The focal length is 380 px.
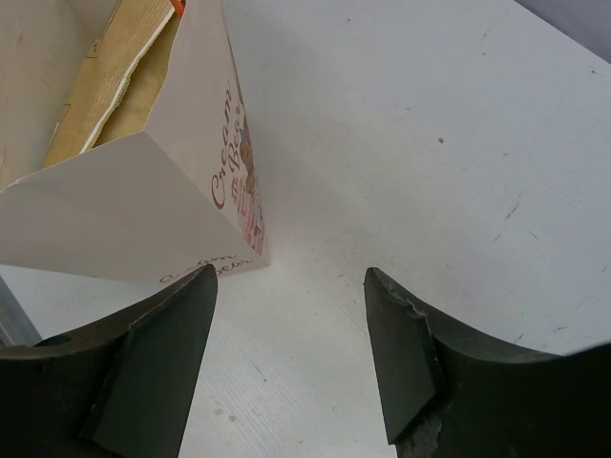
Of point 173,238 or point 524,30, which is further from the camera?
point 524,30

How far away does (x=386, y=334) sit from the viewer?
0.118 meters

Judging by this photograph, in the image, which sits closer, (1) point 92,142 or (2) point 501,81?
(1) point 92,142

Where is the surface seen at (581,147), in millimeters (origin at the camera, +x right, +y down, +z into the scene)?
(312, -99, 417)

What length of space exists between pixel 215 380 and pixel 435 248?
267mm

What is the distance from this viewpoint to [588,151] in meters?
0.416

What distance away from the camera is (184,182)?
0.194 m

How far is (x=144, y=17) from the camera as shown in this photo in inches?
8.77

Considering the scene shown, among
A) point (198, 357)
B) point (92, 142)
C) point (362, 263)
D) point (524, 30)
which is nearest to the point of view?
point (198, 357)

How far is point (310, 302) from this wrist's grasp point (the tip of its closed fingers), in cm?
25.1

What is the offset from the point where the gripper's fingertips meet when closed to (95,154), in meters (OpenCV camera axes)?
(-0.080, -0.050, 0.003)

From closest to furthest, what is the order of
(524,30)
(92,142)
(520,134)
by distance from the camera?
(92,142) → (520,134) → (524,30)

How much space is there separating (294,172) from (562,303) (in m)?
0.314

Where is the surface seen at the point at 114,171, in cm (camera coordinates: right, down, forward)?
(-8.6, -2.8, 16.6)

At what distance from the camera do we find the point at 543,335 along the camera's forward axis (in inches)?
14.48

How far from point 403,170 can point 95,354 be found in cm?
40.2

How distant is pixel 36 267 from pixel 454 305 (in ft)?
1.172

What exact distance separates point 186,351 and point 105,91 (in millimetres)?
177

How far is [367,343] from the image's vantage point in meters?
0.378

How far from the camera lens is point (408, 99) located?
0.450m

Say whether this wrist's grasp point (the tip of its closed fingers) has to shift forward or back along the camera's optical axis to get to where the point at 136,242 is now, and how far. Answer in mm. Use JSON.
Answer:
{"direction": "forward", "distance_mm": 95}

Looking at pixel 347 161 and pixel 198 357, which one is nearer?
pixel 198 357

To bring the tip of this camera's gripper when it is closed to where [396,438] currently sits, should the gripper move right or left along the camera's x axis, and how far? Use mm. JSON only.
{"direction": "right", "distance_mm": 32}

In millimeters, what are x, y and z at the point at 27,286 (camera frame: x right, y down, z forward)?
(-317, 59, 421)

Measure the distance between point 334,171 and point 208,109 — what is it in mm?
241

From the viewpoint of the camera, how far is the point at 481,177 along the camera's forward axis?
417mm

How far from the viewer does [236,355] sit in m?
0.384
